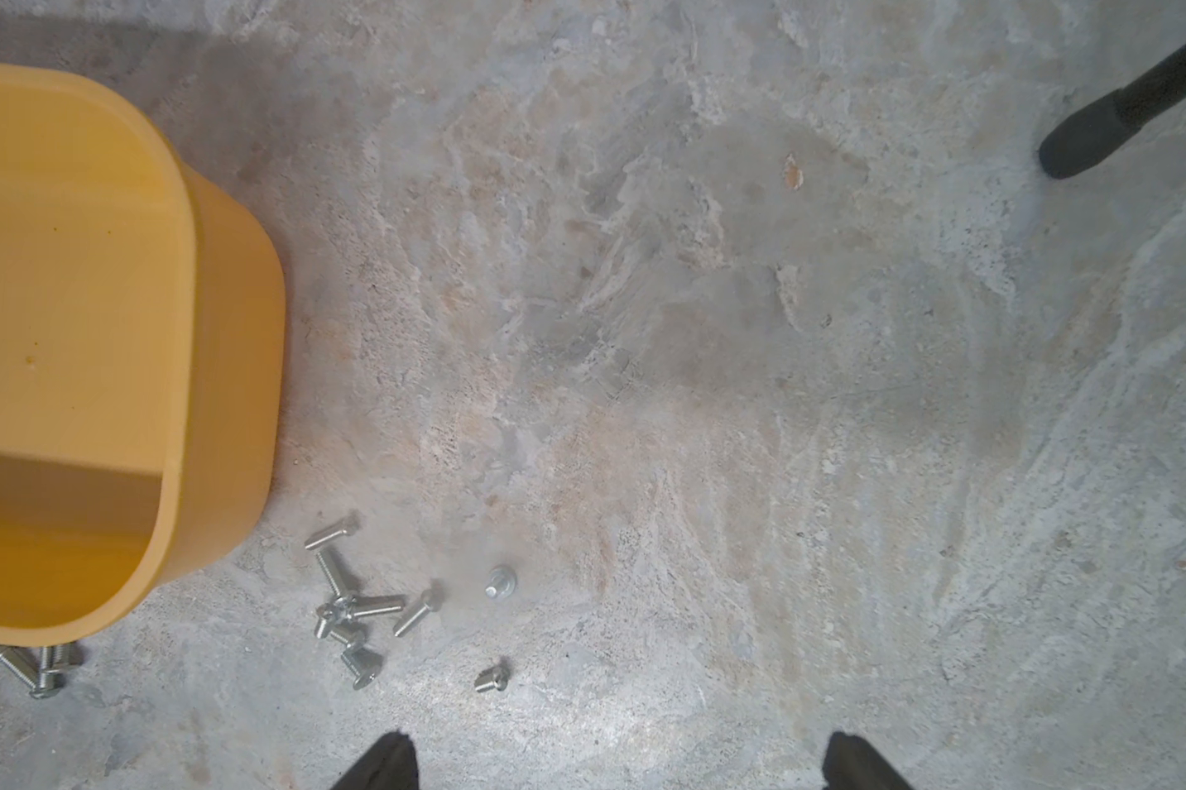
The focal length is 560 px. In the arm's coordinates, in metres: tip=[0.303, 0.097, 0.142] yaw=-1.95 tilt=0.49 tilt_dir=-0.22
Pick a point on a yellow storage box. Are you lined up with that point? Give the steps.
Yellow storage box: at (66, 285)
Spot straight below the gripper: (649, 580)
Offset right in the image ≈ -0.251 m
Offset up in the image ≈ 0.114 m
Image right, in the arm's axes = (cos(yaw), sin(yaw)) = (cos(-1.95), sin(-1.95)) = (-0.370, -0.929)
Image up, in the arm's axes = (-sin(yaw), cos(yaw)) = (0.929, -0.370)
Move = offset right × image right + offset up × image up = -0.251 × (-0.370, -0.929) + 0.114 × (0.929, -0.370) = (0.199, 0.191) m
New position = tip + move = (0.303, 0.097) + (0.199, 0.191) = (0.502, 0.288) m
Distance to move = √(0.199² + 0.191²) = 0.276 m
Lined up (within 0.02 m)? 0.276 ≥ 0.02, so no
